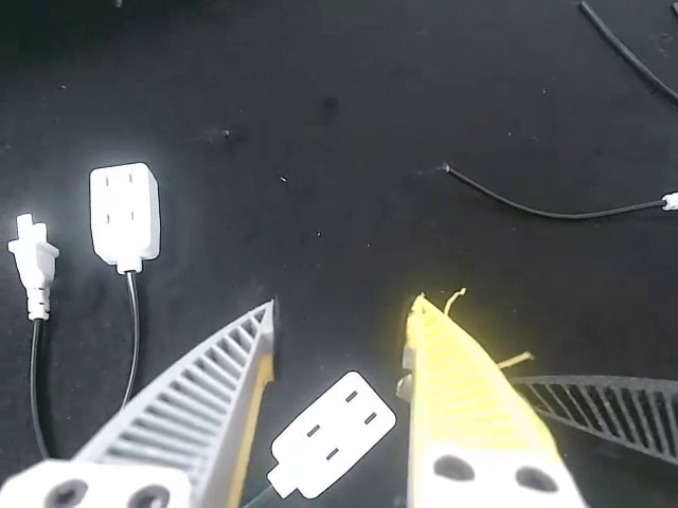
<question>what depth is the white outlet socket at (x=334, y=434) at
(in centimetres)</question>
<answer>21.9cm</answer>
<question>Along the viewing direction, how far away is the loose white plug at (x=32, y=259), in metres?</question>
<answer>0.245m</answer>
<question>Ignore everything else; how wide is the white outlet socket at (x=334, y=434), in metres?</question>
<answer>0.032m</answer>
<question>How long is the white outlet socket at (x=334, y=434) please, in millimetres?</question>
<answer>61mm</answer>
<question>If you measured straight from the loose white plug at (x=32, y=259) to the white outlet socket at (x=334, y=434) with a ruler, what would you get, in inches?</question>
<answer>6.8in</answer>
